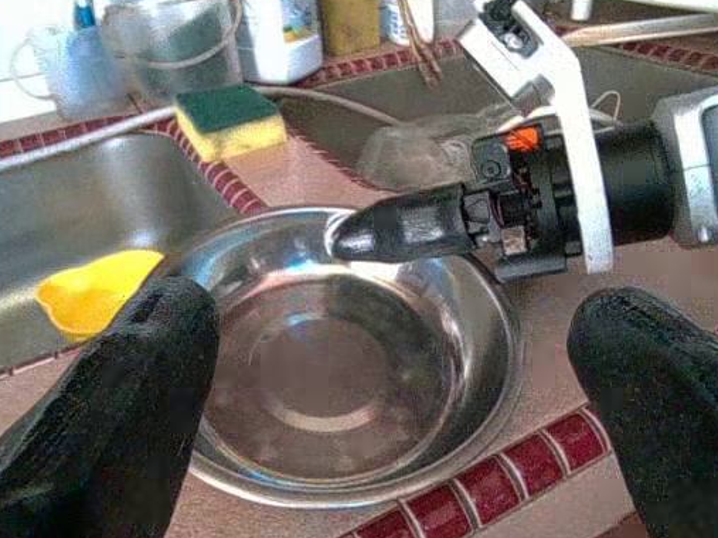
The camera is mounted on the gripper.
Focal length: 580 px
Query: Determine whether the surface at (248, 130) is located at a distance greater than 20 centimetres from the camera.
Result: yes
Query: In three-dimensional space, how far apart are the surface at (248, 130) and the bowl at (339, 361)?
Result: 25.2 centimetres
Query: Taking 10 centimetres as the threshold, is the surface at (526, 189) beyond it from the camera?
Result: yes
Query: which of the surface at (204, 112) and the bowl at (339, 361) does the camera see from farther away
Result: the surface at (204, 112)
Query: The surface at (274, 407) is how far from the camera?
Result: 22.8 centimetres
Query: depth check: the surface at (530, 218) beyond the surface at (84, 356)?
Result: yes
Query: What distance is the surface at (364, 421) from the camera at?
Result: 21.8 centimetres
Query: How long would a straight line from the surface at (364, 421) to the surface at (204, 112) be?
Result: 32.0 centimetres
